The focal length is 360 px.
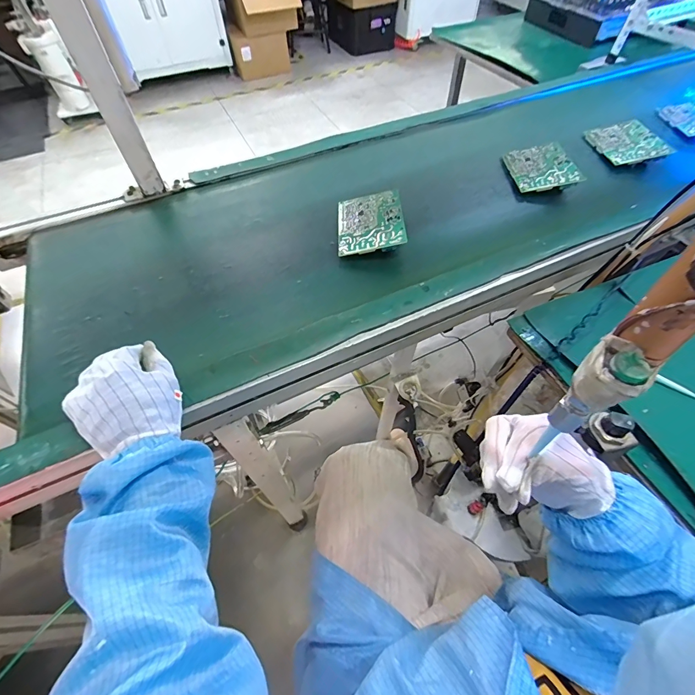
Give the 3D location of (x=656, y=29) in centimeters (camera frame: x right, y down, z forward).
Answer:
(70.6, -72.6, 82.3)

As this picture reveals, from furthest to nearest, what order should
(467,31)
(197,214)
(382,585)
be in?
1. (467,31)
2. (197,214)
3. (382,585)

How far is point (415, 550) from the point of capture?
521 mm

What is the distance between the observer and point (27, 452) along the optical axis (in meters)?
0.368

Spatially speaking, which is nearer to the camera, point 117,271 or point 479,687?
point 479,687

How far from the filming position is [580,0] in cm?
111.7

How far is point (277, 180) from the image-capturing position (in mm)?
674

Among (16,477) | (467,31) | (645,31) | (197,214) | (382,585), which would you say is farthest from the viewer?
(467,31)

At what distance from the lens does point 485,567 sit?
1.718 ft

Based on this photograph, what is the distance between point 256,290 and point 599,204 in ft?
1.837

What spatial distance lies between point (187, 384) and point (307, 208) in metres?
0.370

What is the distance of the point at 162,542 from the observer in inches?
11.28

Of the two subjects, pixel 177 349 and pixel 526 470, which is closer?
pixel 526 470

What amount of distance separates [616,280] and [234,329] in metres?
0.565

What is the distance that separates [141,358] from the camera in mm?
389

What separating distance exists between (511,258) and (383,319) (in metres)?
0.219

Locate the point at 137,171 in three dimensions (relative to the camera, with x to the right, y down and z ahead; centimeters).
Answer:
(-34.1, -28.6, 58.5)

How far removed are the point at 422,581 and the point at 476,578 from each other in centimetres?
7.4

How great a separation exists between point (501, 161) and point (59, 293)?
78.1 centimetres

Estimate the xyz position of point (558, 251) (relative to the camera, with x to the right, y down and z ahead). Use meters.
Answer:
(0.313, -0.142, 0.535)

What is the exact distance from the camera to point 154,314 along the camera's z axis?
481 mm

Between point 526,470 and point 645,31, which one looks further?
point 645,31

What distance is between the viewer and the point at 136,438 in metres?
0.338
